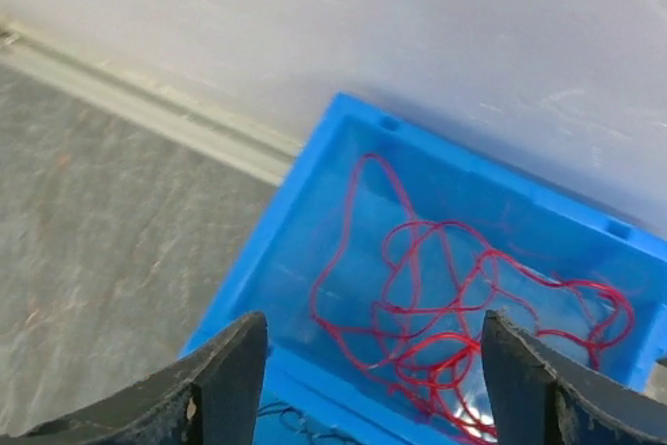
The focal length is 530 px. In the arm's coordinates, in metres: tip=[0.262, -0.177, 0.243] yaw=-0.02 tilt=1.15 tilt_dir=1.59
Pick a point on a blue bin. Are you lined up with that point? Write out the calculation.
Blue bin: at (559, 235)
Going straight down, the gripper lands at: (402, 374)
Error right in the picture ≈ 0.095 m
Error up in the picture ≈ 0.072 m
Picture right, in the arm's axes = (cos(yaw), sin(yaw)) = (cos(-0.02), sin(-0.02)) = (1.000, -0.020)
Picture up, in the arm's axes = (-sin(yaw), cos(yaw)) = (0.020, 1.000)
Move = error right * picture right + error up * picture up = 0.095 * (1.000, -0.020) + 0.072 * (0.020, 1.000) = (0.096, 0.070) m
Goal = tip + move = (0.262, -0.177) + (0.096, 0.070) = (0.358, -0.107) m
Length of the move = sqrt(0.096^2 + 0.070^2) = 0.119 m
Lined up (within 0.02 m)? 0.119 >= 0.02, so no
